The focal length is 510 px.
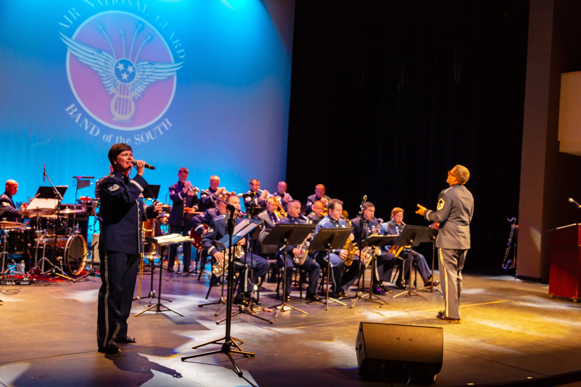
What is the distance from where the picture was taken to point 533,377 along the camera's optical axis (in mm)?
3852

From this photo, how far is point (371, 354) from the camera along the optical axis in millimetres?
3510

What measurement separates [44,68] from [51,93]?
0.44 metres

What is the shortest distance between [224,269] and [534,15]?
7.93 metres

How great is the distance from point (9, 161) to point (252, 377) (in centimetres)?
700

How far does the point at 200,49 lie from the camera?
10617 mm

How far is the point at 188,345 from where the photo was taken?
4340 mm

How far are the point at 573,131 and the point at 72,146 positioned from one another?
922cm

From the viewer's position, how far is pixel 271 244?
21.8 feet

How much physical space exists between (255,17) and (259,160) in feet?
10.4

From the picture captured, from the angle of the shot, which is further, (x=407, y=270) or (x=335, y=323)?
(x=407, y=270)

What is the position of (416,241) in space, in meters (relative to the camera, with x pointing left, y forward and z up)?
(-1.81, 7.32, -0.69)

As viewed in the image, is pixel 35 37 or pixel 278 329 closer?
pixel 278 329

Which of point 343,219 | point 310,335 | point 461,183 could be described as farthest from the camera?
point 343,219

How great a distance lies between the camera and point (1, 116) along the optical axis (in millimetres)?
8484

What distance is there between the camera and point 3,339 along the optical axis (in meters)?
4.26

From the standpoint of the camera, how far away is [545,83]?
9.57 metres

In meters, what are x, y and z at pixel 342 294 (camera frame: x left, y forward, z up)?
(-0.71, 7.07, -1.40)

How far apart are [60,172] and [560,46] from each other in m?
9.59

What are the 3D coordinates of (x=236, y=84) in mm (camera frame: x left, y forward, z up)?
(1176, 11086, 2358)

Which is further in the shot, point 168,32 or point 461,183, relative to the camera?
point 168,32

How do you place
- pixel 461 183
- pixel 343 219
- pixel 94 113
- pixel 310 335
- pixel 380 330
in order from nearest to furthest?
1. pixel 380 330
2. pixel 310 335
3. pixel 461 183
4. pixel 343 219
5. pixel 94 113

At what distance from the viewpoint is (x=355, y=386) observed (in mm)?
3494
